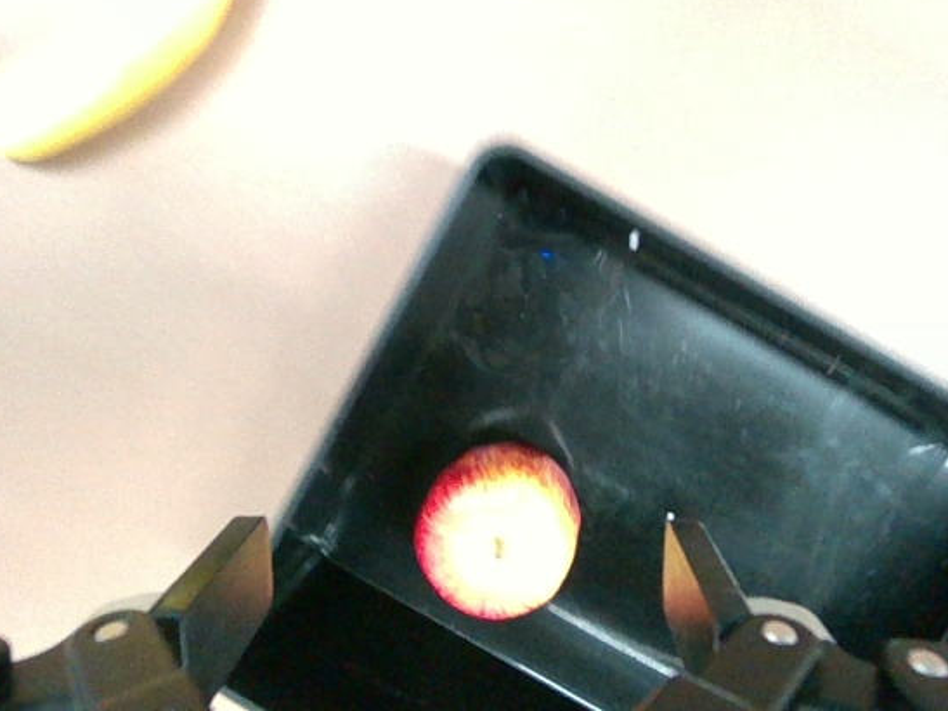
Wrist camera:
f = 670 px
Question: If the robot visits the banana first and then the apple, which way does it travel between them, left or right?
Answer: right

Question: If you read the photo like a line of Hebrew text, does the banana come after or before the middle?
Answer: after

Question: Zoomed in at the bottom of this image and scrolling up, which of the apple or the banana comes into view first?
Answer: the apple

